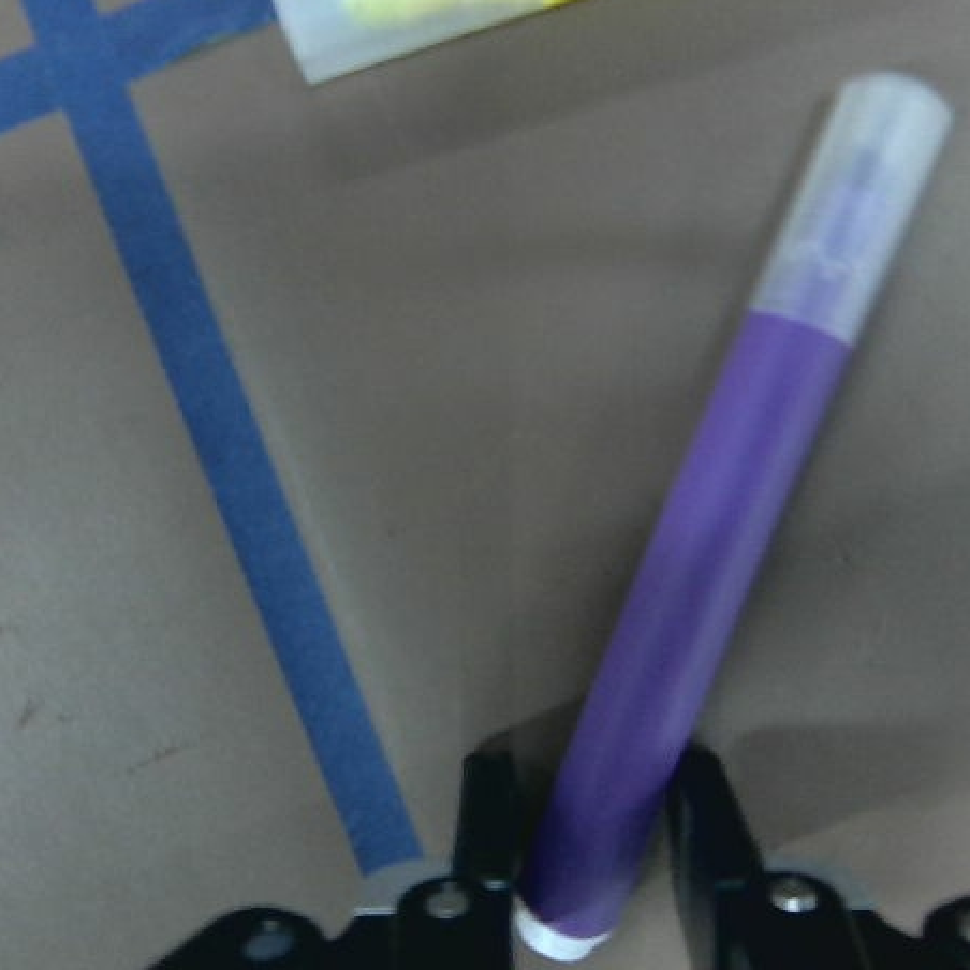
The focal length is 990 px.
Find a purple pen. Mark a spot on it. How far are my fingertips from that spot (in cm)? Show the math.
Where the fingertips would meet: pixel (591, 814), depth: about 16.0 cm
Purple pen: pixel (883, 138), depth: about 14.1 cm
Forward = object depth - fingertip depth = 14.1 - 16.0 = -1.9 cm
Right of the fingertips: about 4.0 cm
Down from the fingertips: about -10.3 cm
Total distance = sqrt(forward^2 + right^2 + down^2) = sqrt((-1.9)^2 + 4.0^2 + (-10.3)^2) = 11.2 cm
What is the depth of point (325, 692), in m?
0.151
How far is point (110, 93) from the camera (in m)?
0.144
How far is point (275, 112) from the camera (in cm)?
14.5
